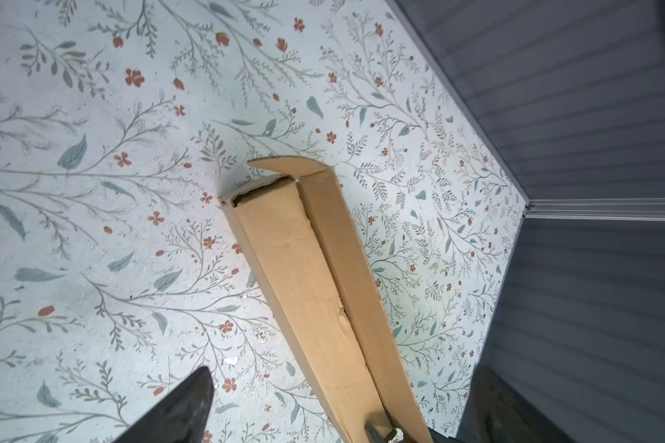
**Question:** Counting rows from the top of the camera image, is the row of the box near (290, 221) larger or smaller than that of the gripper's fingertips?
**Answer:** Smaller.

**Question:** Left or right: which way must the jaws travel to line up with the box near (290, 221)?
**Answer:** Left.

